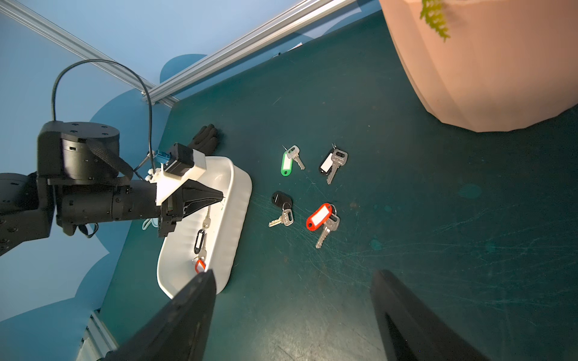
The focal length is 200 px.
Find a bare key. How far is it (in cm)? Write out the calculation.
Position in the image: (340, 155)
Opposite edges: (327, 182), (342, 151)
Apparent span = sqrt((342 - 327)^2 + (182 - 151)^2) = 34 px
True span: about 5.3 cm
Depth = focal length * true span / apparent span = 200 * 5.3 / 34 = 31.2 cm
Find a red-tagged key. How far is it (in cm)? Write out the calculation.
Position in the image: (316, 220)
Opposite edges: (307, 228), (331, 206)
Apparent span = sqrt((331 - 307)^2 + (228 - 206)^2) = 33 px
True span: about 5.1 cm
Depth = focal length * true span / apparent span = 200 * 5.1 / 33 = 30.9 cm
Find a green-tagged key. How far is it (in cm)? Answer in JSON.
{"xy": [287, 162], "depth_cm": 38.4}
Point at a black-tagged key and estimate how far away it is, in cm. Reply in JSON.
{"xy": [281, 199], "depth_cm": 36.5}
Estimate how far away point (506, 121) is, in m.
0.20
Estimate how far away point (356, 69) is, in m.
0.36
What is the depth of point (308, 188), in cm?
34.4
